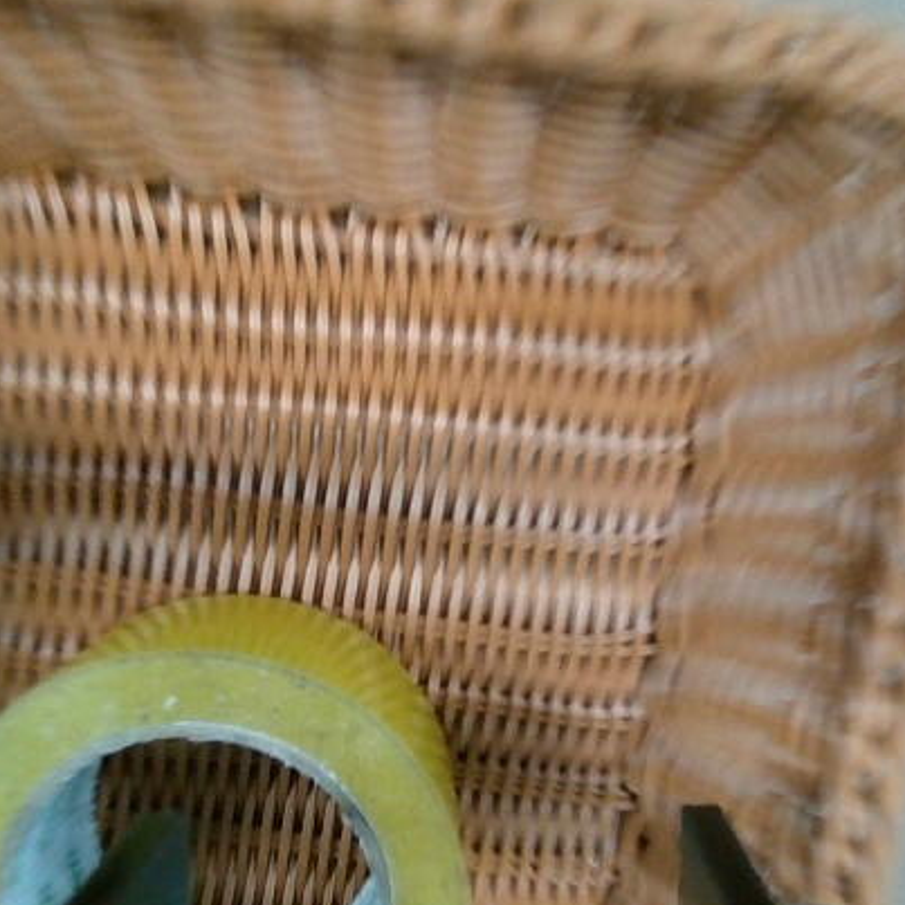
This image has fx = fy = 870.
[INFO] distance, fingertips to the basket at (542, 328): 4.6 in
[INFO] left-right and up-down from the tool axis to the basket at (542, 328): right 0.9 in; up 3.8 in
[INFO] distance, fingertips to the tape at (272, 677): 1.6 in
